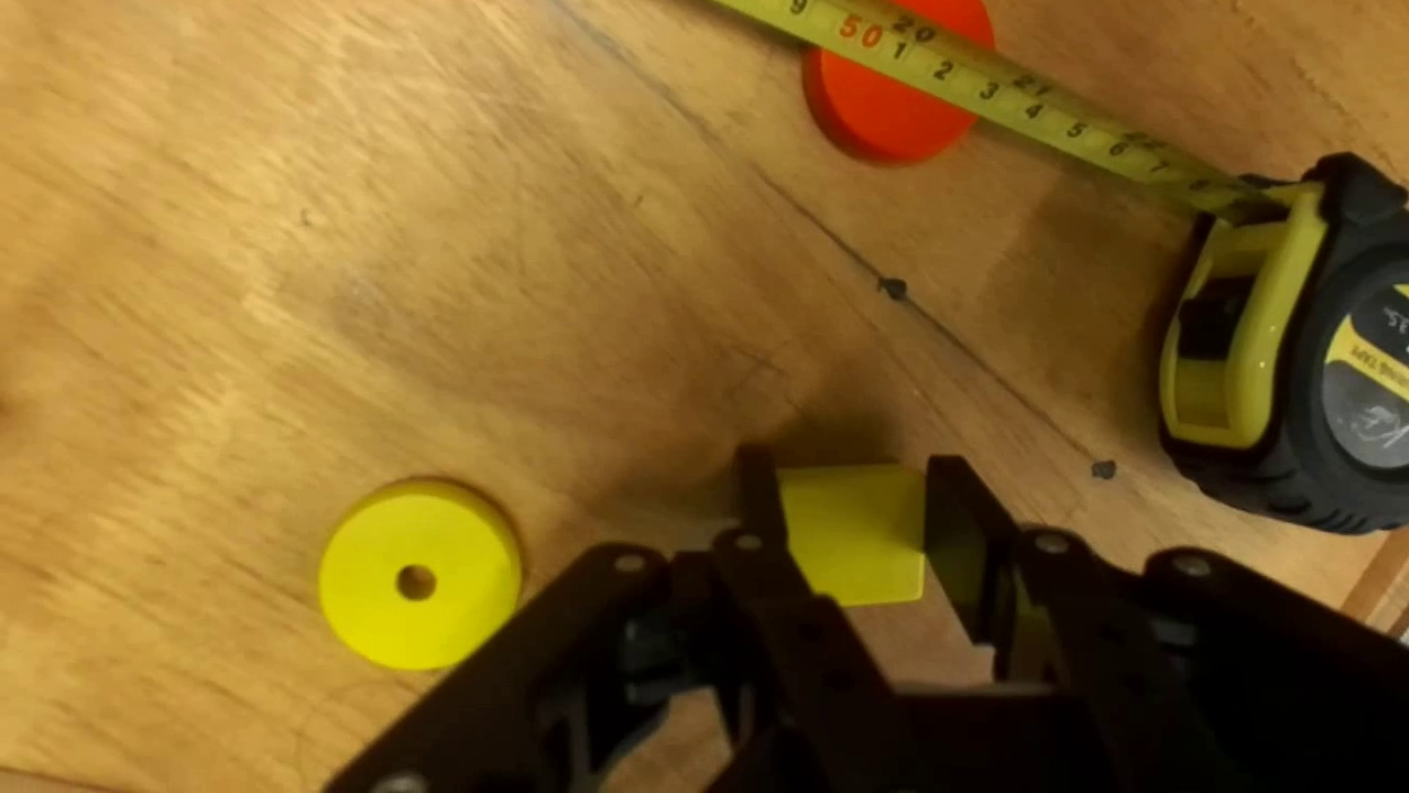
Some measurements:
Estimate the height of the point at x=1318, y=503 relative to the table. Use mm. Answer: 36
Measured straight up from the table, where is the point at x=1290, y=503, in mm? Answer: 32
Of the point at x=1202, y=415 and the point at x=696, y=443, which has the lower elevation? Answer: point at x=696, y=443
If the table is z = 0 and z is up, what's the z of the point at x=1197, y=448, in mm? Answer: 19
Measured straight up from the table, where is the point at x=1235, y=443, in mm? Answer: 28
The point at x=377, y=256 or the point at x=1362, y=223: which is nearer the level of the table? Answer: point at x=377, y=256
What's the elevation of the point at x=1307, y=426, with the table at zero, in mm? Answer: 37
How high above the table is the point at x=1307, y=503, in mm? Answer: 34
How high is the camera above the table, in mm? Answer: 162
